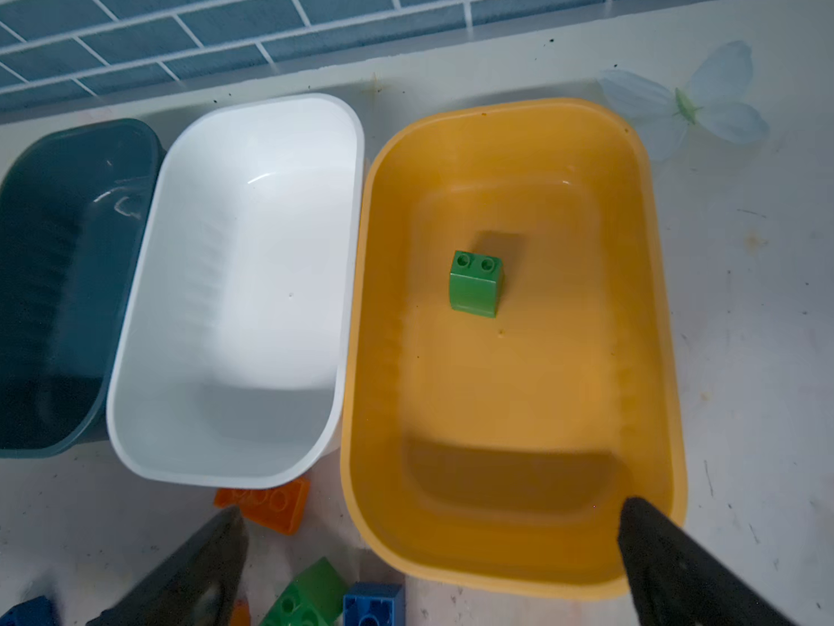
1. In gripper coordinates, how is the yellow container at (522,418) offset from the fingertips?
In the tool frame, the offset from the fingertips to the yellow container at (522,418) is 0.064 m right, 0.087 m down and 0.128 m forward.
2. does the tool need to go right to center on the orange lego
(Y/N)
N.
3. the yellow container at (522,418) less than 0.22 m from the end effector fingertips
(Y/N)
Y.
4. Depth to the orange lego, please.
The scene depth at the orange lego is 0.259 m.
